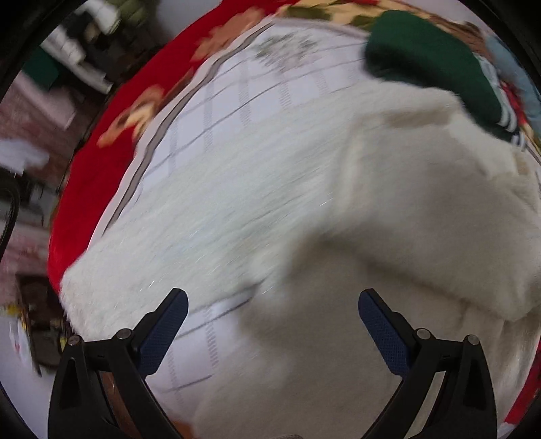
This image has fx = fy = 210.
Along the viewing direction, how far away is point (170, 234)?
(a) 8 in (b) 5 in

a

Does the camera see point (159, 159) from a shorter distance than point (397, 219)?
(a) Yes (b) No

b

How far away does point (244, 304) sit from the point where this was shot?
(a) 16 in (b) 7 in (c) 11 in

b

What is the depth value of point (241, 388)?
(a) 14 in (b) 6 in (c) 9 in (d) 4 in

b

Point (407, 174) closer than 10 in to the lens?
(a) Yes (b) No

a

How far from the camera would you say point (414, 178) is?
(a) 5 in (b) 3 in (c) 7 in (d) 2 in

c

